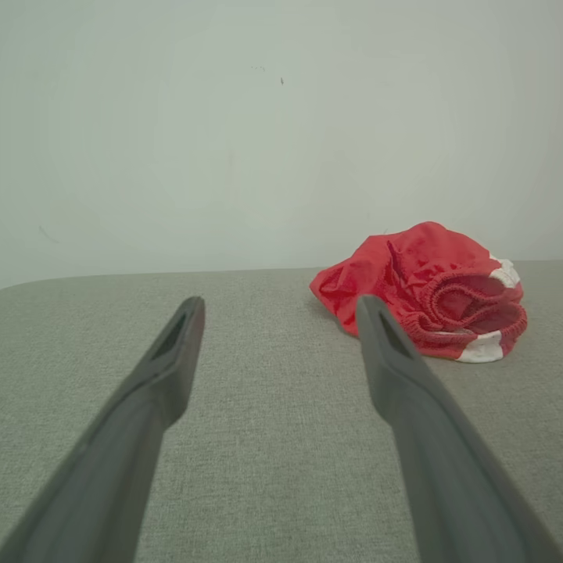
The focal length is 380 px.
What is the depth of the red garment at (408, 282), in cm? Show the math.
True span ≈ 16.7 cm
Endpoints: (339, 264), (525, 314)
Apparent span = sqrt((525 - 339)^2 + (314 - 264)^2) = 193 px
Distance from the camera = focal length * true span / apparent span = 380 * 16.7 / 193 = 32.9 cm
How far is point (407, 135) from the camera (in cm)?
62.5
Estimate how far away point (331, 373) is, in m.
0.31
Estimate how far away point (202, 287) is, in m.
0.46
